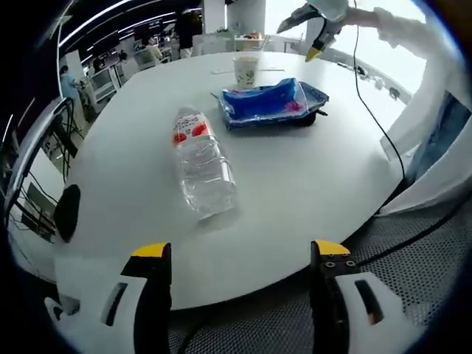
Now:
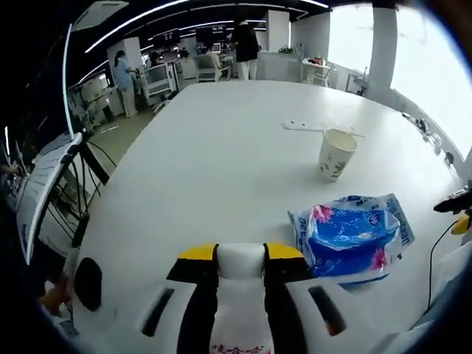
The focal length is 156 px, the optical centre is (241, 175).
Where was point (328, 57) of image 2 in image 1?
[265, 30]
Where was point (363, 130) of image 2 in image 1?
[284, 68]
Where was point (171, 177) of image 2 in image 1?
[133, 115]
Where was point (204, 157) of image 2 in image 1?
[156, 99]
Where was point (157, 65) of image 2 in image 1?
[101, 70]
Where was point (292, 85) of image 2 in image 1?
[223, 54]
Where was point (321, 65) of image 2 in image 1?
[257, 38]
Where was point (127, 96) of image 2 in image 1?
[76, 110]
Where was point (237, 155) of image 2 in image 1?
[178, 92]
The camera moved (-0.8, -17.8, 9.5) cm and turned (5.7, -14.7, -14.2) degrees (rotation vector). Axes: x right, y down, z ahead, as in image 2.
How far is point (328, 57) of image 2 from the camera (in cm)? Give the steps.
In image 1: (265, 30)
Lens distortion: too large to triangulate
Depth ≈ 285.9 cm
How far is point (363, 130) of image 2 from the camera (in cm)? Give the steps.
In image 1: (284, 68)
Lens distortion: too large to triangulate
Depth ≈ 41.5 cm
